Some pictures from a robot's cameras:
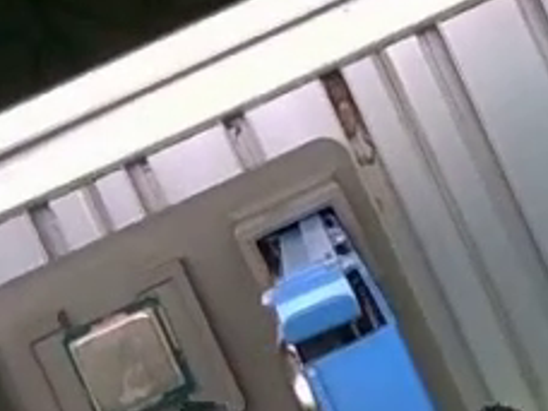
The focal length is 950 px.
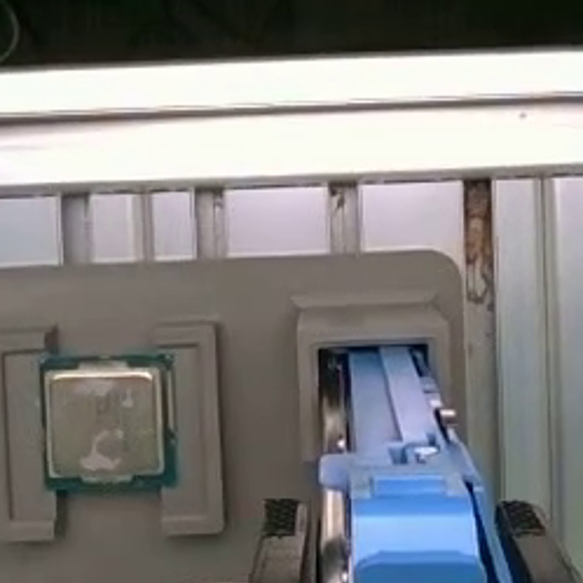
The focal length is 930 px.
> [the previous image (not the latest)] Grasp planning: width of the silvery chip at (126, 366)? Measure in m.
About 0.035 m.
